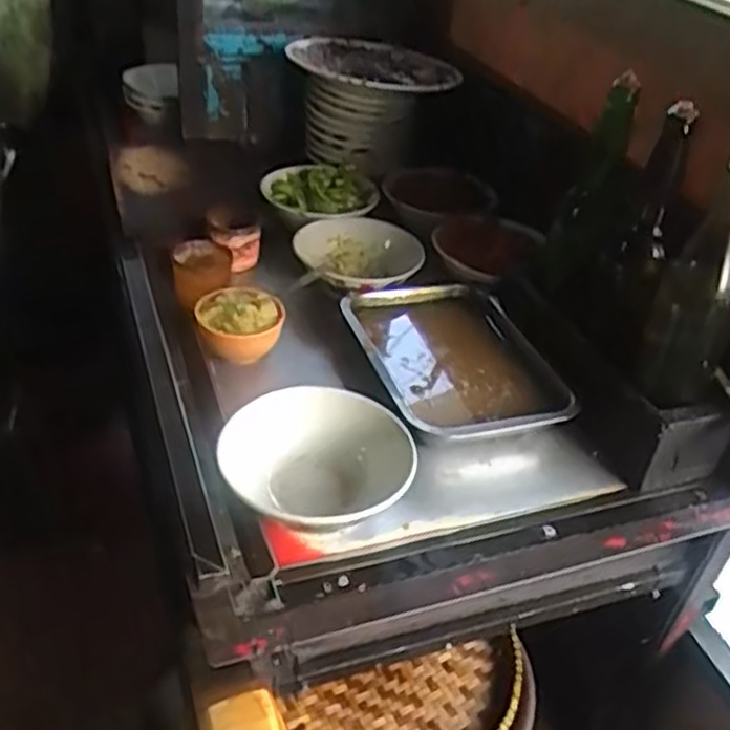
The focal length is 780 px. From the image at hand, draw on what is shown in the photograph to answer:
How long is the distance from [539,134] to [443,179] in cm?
14.2

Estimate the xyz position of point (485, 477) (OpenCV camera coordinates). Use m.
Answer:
(0.111, 0.105, 0.725)

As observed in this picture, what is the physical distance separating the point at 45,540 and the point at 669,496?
4.774 feet

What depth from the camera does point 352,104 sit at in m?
1.028

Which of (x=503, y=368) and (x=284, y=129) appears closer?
(x=503, y=368)

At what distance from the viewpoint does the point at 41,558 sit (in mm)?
1741

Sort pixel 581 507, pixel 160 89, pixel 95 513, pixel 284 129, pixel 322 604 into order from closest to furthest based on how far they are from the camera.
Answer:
pixel 322 604 < pixel 581 507 < pixel 284 129 < pixel 160 89 < pixel 95 513

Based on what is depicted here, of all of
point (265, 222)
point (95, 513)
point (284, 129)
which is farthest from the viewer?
point (95, 513)

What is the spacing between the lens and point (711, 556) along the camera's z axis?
2.574 ft

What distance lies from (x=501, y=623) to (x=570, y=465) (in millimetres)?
160

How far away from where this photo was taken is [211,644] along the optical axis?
546 millimetres

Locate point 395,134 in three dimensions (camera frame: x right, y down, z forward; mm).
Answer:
(42, -311, 1056)

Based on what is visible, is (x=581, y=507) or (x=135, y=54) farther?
(x=135, y=54)

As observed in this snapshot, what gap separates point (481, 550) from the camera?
0.652 metres

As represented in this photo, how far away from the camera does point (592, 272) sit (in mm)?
760

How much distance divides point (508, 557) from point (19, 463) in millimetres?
1165

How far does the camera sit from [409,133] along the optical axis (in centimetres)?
103.4

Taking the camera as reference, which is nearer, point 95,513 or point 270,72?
point 270,72

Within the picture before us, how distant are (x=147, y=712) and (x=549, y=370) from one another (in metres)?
0.858

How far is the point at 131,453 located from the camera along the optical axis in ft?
5.752

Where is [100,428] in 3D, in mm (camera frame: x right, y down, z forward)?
(-587, 141, 1732)

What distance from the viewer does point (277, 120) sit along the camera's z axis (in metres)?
1.094

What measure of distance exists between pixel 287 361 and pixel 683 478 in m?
0.408
